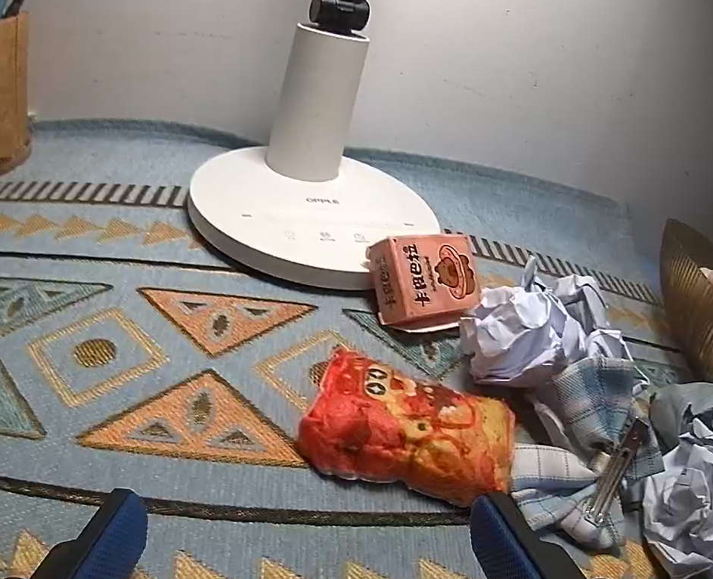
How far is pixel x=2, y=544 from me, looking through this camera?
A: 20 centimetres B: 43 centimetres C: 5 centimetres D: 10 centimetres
D
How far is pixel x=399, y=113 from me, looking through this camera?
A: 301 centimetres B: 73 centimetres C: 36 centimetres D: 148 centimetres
C
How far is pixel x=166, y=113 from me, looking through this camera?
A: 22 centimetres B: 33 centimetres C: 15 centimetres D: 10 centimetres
B
